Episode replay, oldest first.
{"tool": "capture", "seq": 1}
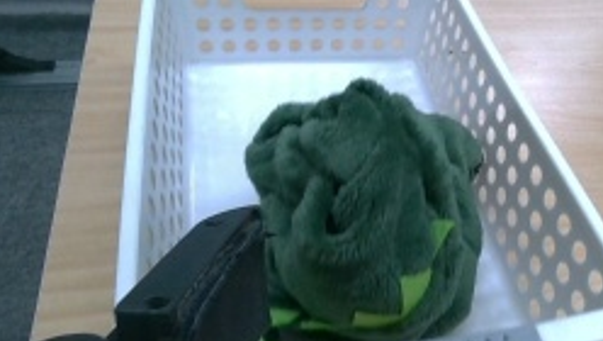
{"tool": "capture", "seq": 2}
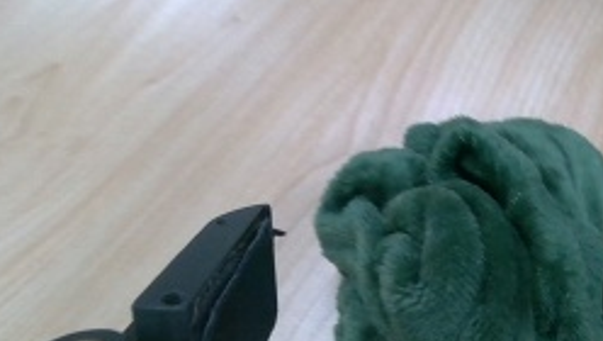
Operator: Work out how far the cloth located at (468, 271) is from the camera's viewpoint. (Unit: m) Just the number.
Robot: 0.117
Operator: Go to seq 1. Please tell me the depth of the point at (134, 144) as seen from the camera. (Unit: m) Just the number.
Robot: 0.206
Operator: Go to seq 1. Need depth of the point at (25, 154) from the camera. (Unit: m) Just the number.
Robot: 1.132
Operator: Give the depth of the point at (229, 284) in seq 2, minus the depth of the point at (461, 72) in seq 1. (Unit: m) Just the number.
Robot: -0.214
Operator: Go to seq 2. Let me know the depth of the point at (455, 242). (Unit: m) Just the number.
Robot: 0.116
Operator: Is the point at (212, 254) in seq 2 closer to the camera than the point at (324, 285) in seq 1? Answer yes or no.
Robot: Yes.
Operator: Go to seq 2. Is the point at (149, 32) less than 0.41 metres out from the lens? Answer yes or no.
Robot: Yes.
